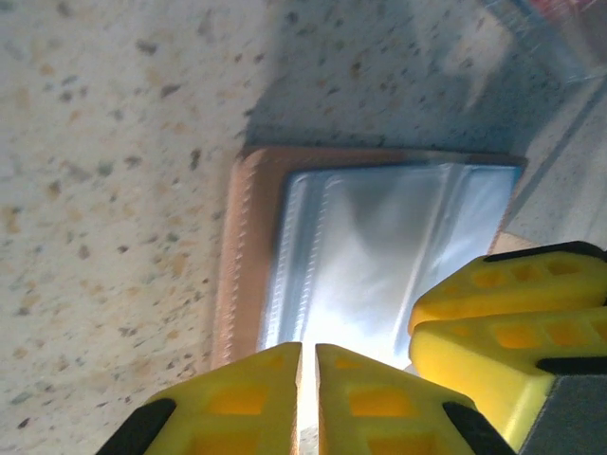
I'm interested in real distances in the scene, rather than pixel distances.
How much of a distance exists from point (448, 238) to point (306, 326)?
2.76 inches

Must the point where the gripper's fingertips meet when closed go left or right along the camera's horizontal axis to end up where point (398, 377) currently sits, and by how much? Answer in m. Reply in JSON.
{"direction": "right", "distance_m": 0.017}

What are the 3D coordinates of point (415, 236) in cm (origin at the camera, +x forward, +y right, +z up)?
(12.9, 3.9, -0.3)

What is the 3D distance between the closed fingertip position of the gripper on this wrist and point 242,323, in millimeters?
21

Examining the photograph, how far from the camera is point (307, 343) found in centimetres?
11.5

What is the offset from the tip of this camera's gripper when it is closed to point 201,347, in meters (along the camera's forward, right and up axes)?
(0.006, -0.029, 0.002)

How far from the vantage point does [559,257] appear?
12.8 cm

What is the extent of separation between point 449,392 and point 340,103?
0.070 meters

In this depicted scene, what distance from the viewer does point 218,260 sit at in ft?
0.297

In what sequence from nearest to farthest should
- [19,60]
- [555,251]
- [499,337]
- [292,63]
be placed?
[19,60] → [292,63] → [499,337] → [555,251]

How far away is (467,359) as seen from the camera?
0.101 m

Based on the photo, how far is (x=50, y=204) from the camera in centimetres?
6.3

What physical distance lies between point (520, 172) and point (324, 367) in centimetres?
15.4

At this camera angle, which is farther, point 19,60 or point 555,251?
point 555,251

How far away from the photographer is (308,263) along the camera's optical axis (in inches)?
4.02

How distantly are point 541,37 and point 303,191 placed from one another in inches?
4.62

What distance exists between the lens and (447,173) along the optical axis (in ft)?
0.414

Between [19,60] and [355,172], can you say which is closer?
[19,60]

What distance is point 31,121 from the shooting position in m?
0.056

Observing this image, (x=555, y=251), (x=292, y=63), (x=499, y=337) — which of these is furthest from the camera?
(x=555, y=251)

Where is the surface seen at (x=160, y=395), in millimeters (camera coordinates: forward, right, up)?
(65, -25, -30)

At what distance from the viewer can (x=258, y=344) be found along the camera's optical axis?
10.4 centimetres

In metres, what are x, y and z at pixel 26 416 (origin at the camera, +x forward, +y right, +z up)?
(0.075, -0.057, -0.039)

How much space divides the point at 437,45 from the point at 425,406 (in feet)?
0.325

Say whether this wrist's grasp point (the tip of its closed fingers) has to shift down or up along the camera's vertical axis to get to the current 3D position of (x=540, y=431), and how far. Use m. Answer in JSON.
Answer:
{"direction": "down", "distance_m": 0.017}

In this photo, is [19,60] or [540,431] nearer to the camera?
[19,60]

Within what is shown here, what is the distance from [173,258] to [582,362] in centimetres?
9.9
